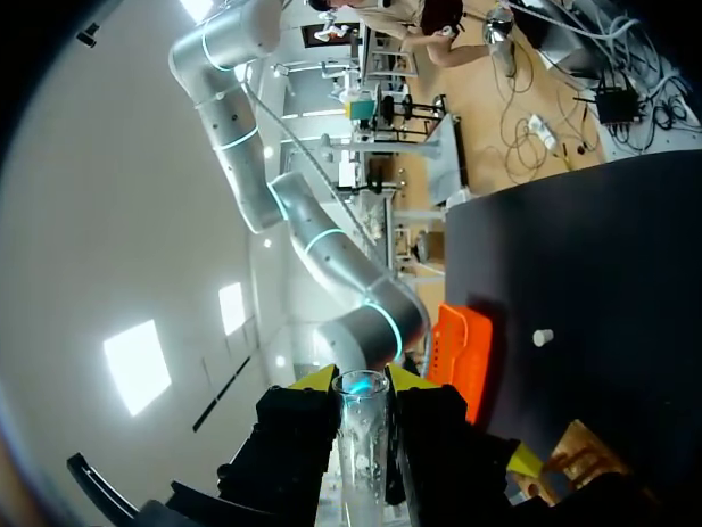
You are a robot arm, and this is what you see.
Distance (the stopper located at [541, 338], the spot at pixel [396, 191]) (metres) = 4.61
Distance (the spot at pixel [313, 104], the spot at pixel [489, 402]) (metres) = 6.30
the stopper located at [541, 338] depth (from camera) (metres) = 0.23
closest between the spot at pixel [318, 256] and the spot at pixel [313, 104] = spot at pixel [318, 256]
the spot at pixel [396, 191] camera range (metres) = 4.54
